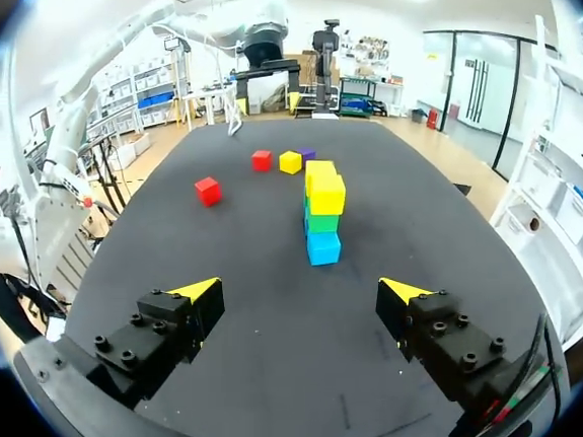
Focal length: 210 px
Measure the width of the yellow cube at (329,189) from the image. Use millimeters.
Approx. 32 millimeters.

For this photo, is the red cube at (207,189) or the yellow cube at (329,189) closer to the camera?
The yellow cube.

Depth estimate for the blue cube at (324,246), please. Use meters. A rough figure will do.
Approx. 0.22 meters.

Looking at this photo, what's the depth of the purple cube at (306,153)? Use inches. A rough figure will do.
Approx. 16 inches.

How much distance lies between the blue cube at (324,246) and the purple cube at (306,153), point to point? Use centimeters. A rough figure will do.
Approx. 23 centimeters.

